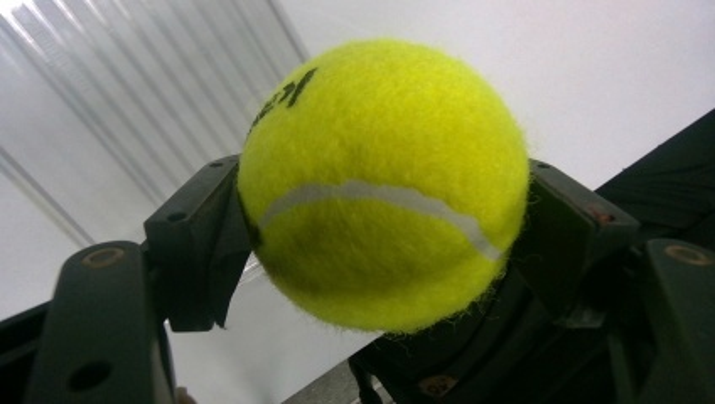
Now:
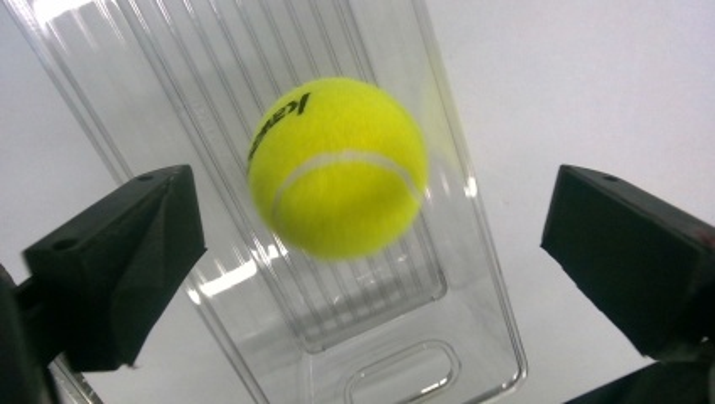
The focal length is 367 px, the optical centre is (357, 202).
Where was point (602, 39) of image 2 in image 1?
out of view
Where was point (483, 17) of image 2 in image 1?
out of view
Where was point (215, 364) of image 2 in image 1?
hidden
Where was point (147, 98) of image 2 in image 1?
out of view
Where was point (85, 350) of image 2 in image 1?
on the gripper
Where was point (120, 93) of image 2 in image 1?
out of view
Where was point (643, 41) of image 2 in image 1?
out of view
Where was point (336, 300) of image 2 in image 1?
hidden
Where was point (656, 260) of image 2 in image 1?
on the gripper
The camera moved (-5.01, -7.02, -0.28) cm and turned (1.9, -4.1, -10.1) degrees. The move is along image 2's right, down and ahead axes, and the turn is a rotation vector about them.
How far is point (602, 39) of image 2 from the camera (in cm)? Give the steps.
Match in image 1: out of view, so can't triangulate
Depth by eye ≈ 19.4 cm
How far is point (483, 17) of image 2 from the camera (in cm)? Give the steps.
Match in image 1: out of view, so can't triangulate
Depth by eye ≈ 18.0 cm
